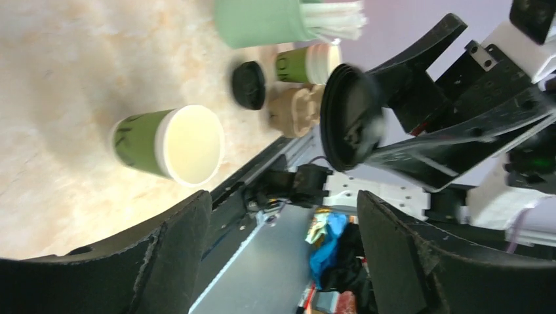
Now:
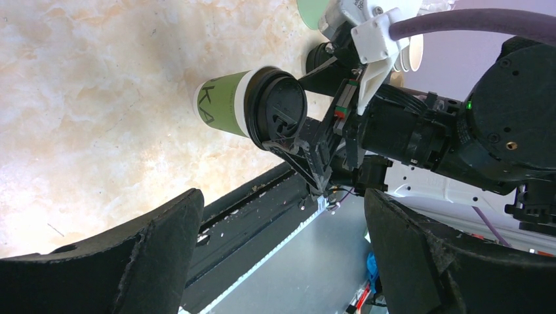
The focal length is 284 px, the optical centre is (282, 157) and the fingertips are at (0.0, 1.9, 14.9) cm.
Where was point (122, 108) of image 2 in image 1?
[15, 167]
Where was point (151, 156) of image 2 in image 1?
[61, 213]
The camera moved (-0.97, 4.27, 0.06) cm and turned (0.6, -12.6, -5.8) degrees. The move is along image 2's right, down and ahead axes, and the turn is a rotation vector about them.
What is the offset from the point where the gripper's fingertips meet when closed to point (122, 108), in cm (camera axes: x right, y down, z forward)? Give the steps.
Same point in image 1: (15, 167)
Lens distortion: small
Corrected for the turn = (15, 167) rotated by (-0.6, 12.6, 5.8) degrees = (114, 148)
Disparity in y = 148 - 108 = 40 px
Pixels from centre = 148 - 157 = -9 px
Depth = (focal length * move down - pixels from centre * move ahead) / disparity = (284 * 4.27 - (-9) * 0.06) / 40 = (1212.68 - (-0.54)) / 40 = 1213.22 / 40 = 30.3 cm
Right of the camera ≈ -17.3 cm
Down from the camera ≈ -5.2 cm
Offset = (right, down, depth) - fingertips = (-17.3, -5.2, 30.3) - (0.0, 1.9, 14.9) = (-17.3, -7.1, 15.4) cm
If I closed now, would that point be between the fingertips? no
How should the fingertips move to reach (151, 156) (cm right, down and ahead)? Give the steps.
Same point in image 1: (61, 213)
Lens distortion: small
Corrected for the turn = (61, 213) rotated by (-0.6, 12.6, 5.8) degrees = (144, 192)
Disparity in y = 192 - 156 = 36 px
Pixels from centre = 192 - 157 = 35 px
Depth = (focal length * move down - pixels from centre * move ahead) / disparity = (284 * 4.27 - 35 * 0.06) / 36 = (1212.68 - 2.1) / 36 = 1210.58 / 36 = 33.6 cm
Right of the camera ≈ -15.7 cm
Down from the camera ≈ -0.1 cm
Offset = (right, down, depth) - fingertips = (-15.7, -0.1, 33.6) - (0.0, 1.9, 14.9) = (-15.7, -2.0, 18.7) cm
If I closed now, would that point be between the fingertips? no
